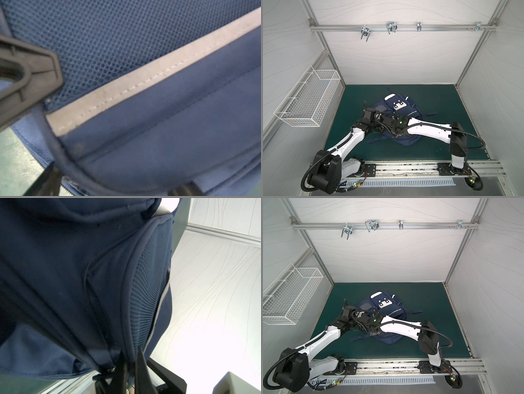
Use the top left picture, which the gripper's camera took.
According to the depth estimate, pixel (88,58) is 7.3 cm from the camera.
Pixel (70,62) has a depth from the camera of 7.1 cm.
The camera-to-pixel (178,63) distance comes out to 8.3 cm.
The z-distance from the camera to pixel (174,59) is 8.3 cm.
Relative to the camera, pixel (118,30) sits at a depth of 7.7 cm.
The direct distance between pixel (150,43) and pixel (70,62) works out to 4.1 cm.
